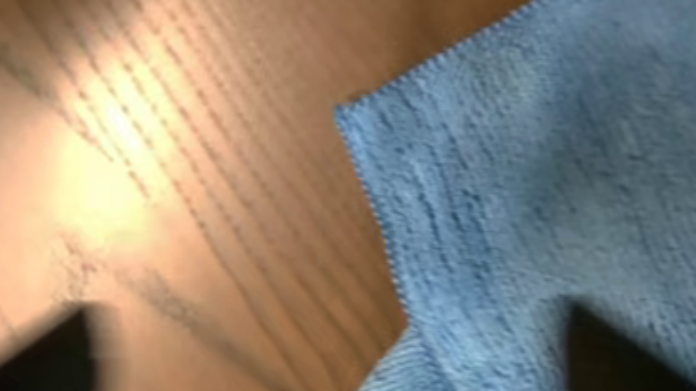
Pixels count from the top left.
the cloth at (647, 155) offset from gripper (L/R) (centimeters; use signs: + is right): +9
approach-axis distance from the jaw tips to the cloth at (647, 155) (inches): 3
